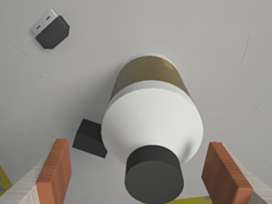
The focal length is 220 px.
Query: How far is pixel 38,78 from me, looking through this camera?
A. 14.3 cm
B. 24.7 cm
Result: B. 24.7 cm
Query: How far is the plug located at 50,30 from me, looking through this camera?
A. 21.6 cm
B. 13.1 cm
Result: A. 21.6 cm
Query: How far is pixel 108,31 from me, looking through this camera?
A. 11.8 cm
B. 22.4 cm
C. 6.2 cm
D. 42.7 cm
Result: B. 22.4 cm
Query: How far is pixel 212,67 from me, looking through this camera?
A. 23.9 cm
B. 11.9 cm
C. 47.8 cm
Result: A. 23.9 cm
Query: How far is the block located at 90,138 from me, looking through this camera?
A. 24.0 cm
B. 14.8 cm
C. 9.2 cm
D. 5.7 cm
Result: A. 24.0 cm
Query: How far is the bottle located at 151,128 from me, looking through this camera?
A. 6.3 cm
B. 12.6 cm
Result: B. 12.6 cm
